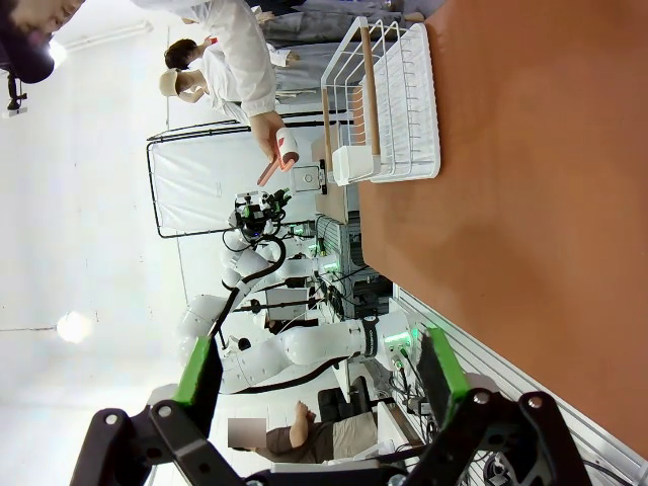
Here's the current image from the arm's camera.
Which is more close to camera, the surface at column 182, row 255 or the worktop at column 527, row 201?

The worktop at column 527, row 201

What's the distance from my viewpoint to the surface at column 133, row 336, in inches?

144 in

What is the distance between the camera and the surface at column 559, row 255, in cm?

38 cm

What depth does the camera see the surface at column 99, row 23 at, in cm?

290 cm

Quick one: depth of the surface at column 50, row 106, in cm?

306 cm

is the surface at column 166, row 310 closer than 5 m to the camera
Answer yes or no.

Yes

